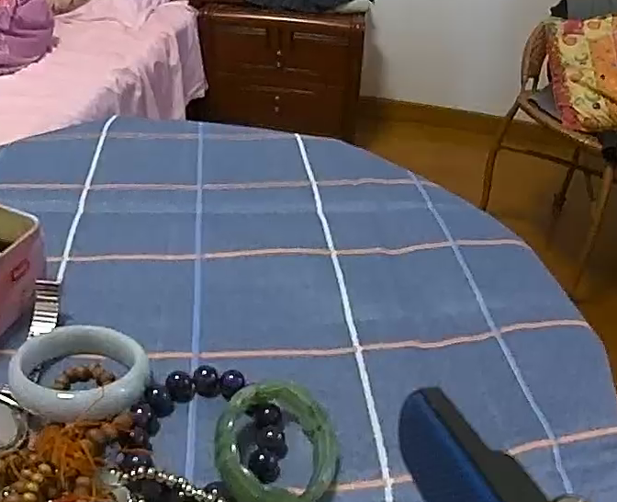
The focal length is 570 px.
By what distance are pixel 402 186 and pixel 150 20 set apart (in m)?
1.330

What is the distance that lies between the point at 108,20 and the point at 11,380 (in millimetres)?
1511

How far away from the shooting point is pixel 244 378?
292 mm

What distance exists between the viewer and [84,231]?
1.241 feet

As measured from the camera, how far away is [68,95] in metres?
1.010

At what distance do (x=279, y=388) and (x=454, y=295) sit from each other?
0.496ft

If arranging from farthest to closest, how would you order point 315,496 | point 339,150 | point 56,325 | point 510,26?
point 510,26 → point 339,150 → point 56,325 → point 315,496

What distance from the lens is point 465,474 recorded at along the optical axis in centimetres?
8.7

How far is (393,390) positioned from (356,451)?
45 millimetres

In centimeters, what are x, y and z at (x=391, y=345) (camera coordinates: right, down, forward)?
(4.9, 5.4, 32.2)

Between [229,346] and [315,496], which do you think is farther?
[229,346]

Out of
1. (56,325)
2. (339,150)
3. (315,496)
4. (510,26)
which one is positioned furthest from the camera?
(510,26)

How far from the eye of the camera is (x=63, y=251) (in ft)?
1.180

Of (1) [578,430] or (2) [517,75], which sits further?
(2) [517,75]

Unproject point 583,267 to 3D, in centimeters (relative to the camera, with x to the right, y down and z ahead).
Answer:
(68.6, 4.3, 127.2)

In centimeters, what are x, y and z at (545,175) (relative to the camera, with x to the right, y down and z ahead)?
(87.4, -25.7, 190.8)

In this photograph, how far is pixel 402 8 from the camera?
6.458 feet

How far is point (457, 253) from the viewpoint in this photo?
0.396 meters

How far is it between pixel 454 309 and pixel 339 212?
0.122m

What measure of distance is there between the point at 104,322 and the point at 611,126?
1.292 metres

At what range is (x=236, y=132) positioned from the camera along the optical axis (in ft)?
1.710

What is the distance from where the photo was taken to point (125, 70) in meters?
1.185

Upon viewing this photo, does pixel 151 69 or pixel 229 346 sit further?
pixel 151 69
